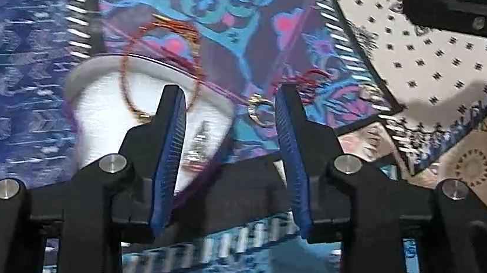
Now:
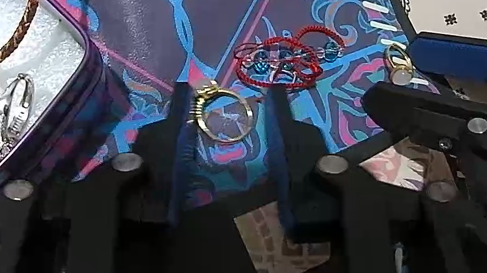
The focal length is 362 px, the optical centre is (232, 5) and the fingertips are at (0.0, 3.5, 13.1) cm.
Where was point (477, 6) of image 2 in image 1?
[415, 57]
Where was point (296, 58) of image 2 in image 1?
[304, 86]
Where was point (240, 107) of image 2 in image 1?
[275, 109]
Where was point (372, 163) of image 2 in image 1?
[343, 140]
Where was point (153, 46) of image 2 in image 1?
[230, 78]
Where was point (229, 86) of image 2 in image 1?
[269, 99]
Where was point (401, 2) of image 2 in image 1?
[366, 54]
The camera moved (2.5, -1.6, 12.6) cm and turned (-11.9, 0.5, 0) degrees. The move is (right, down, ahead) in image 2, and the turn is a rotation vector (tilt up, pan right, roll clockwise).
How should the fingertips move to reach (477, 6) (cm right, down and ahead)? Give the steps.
Same point in image 1: (415, 57)
Lens distortion: too large to triangulate
Depth by eye: about 15.7 cm
Right of the camera: about 12.7 cm
Down from the camera: about 0.0 cm
Offset = (right, down, depth) - fingertips = (12.7, 0.0, 15.7) - (0.0, 3.5, 13.1) = (12.7, -3.5, 2.6) cm
Would closing now pinch that exact spot? no
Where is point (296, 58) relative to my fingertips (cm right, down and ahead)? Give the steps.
Same point in image 1: (304, 86)
Lens distortion: too large to triangulate
Depth by eye: about 13.8 cm
Right of the camera = (x - centre x) * depth / focal length = (296 - 232) * 13.8 / 362 = 2.4 cm
Down from the camera = (y - centre y) * depth / focal length = (58 - 5) * 13.8 / 362 = 2.0 cm
Offset = (right, down, depth) - fingertips = (2.4, 2.0, 13.8) - (0.0, 3.5, 13.1) = (2.4, -1.5, 0.7) cm
Would closing now pinch that exact spot? maybe
